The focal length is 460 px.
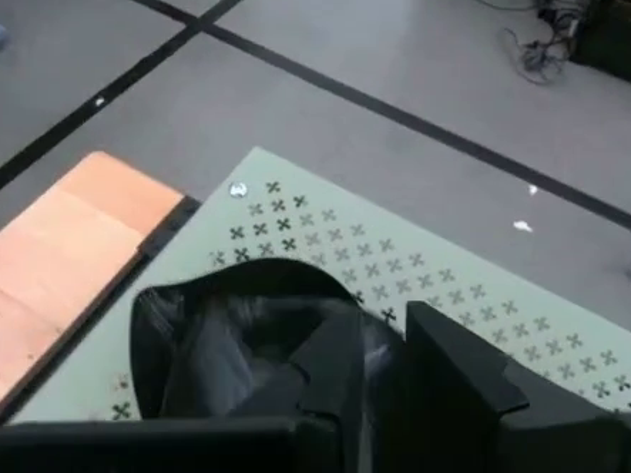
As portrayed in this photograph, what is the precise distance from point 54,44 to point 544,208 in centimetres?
178.6

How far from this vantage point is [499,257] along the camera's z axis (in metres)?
1.36

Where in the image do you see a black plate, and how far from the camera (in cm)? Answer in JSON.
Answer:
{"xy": [221, 331], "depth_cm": 17.4}

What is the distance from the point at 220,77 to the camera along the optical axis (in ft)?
5.44

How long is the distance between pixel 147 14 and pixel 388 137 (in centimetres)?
106.3

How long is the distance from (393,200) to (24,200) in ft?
3.49

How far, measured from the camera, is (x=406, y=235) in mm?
227

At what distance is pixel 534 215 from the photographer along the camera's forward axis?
145.2 cm

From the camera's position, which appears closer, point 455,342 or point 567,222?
point 455,342

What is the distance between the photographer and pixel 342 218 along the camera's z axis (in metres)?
0.23

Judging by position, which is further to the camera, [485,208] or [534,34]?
[534,34]

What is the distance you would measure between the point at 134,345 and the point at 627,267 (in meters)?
1.59

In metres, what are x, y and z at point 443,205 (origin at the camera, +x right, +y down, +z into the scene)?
(0.407, -0.097, 1.442)

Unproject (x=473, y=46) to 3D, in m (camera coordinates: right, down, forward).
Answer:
(0.674, -0.809, 1.924)

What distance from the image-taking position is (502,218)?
1434mm

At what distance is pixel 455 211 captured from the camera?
4.709 feet

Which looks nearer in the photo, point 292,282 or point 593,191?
point 292,282

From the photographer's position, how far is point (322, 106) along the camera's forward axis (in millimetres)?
1629
